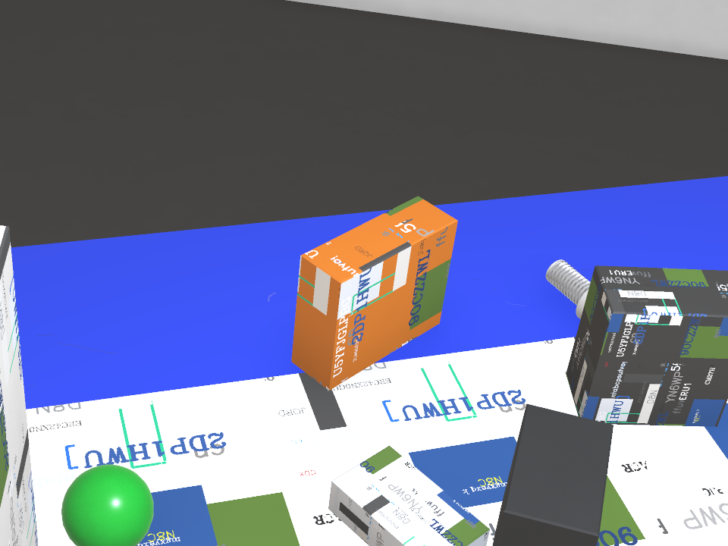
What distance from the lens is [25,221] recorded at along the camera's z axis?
7.046 ft

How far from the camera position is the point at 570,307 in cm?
72.5

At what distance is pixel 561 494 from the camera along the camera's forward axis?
20.00 inches

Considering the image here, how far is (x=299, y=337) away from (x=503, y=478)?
12.8 cm

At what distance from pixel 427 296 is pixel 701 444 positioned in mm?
164

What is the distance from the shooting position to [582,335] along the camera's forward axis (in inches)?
25.42

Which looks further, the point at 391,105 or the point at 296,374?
the point at 391,105

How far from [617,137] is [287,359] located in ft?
6.666

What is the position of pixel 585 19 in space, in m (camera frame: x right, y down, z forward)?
(0.523, -0.598, 2.904)

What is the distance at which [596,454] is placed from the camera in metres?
0.528

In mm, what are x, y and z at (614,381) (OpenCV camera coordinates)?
(128, 55, 627)

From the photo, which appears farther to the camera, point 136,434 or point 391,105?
point 391,105

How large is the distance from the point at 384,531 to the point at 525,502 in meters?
0.078

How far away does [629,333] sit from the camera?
60.7 centimetres

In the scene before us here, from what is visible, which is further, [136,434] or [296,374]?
[296,374]

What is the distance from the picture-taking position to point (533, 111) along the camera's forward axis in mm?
2639

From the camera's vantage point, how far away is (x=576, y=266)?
2.487ft
